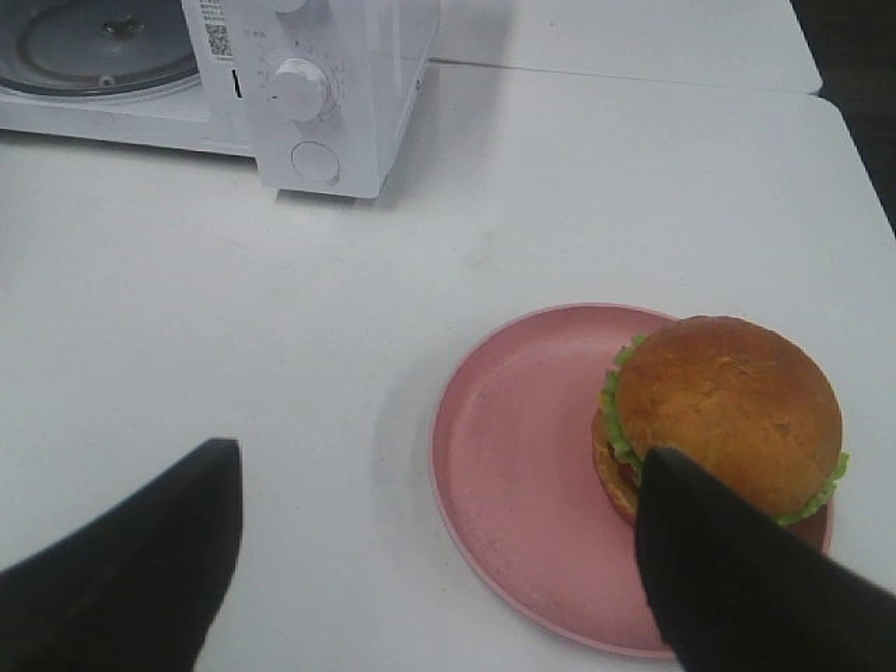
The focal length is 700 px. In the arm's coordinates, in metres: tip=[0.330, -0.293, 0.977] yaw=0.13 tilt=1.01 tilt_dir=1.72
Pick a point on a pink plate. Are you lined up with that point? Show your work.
Pink plate: pixel (518, 464)
Going straight down, the gripper lands: below the picture
Offset right in the picture ~ 0.041 m
Offset up in the picture ~ 0.122 m
Picture right, in the arm's axes = (cos(yaw), sin(yaw)) = (cos(0.13), sin(0.13)) = (0.992, 0.130)
Picture up, in the arm's axes = (-sin(yaw), cos(yaw)) = (-0.130, 0.992)
Move = offset right * picture right + offset up * picture up = 0.041 * (0.992, 0.130) + 0.122 * (-0.130, 0.992) = (0.025, 0.126) m
Target = tip + move = (0.330, -0.293) + (0.025, 0.126) = (0.355, -0.167) m
Distance to move = sqrt(0.025**2 + 0.126**2) = 0.128 m
Lined up (within 0.02 m)? 0.128 >= 0.02, so no
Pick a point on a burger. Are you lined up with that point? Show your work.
Burger: pixel (728, 422)
Going straight down, the gripper lands: below the picture
Offset right in the picture ~ 0.125 m
Offset up in the picture ~ 0.100 m
Picture right, in the arm's axes = (cos(yaw), sin(yaw)) = (cos(0.13), sin(0.13)) = (0.992, 0.130)
Picture up, in the arm's axes = (-sin(yaw), cos(yaw)) = (-0.130, 0.992)
Move = offset right * picture right + offset up * picture up = 0.125 * (0.992, 0.130) + 0.100 * (-0.130, 0.992) = (0.111, 0.115) m
Target = tip + move = (0.330, -0.293) + (0.111, 0.115) = (0.441, -0.178) m
Distance to move = sqrt(0.111**2 + 0.115**2) = 0.160 m
Lined up (within 0.02 m)? 0.160 >= 0.02, so no
